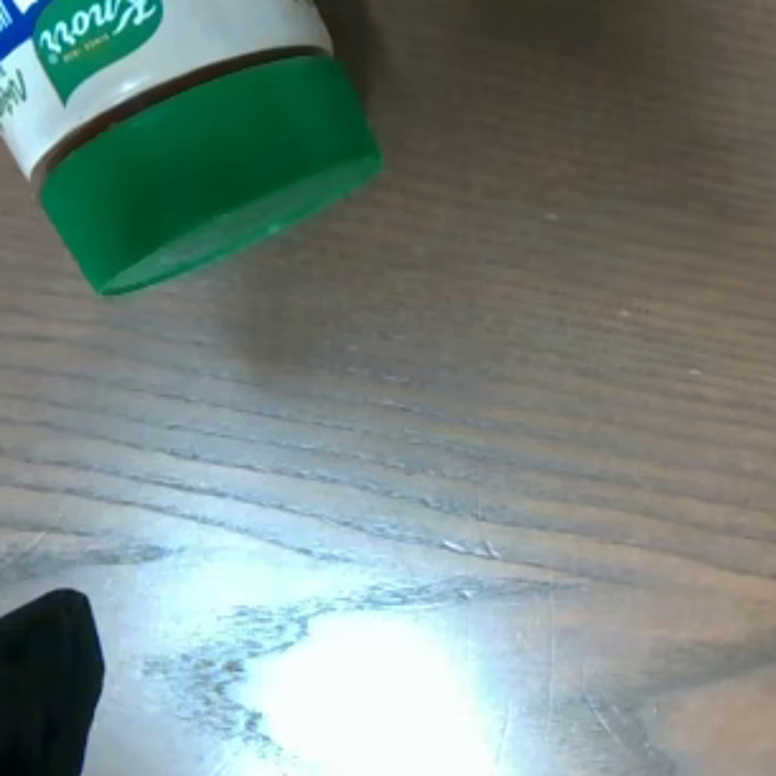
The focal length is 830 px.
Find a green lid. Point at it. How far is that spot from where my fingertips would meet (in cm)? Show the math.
Where the fingertips would meet: pixel (484, 639), depth: about 9.5 cm
Green lid: pixel (207, 171), depth: about 14.6 cm
Ahead = object depth - fingertip depth = 14.6 - 9.5 = 5.1 cm
Right of the fingertips: about -5.0 cm
Down from the fingertips: about -6.5 cm
Total distance = sqrt(ahead^2 + right^2 + down^2) = sqrt(5.1^2 + (-5.0)^2 + (-6.5)^2) = 9.7 cm
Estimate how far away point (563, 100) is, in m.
0.219
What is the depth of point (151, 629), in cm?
21.3
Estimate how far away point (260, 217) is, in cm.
17.1
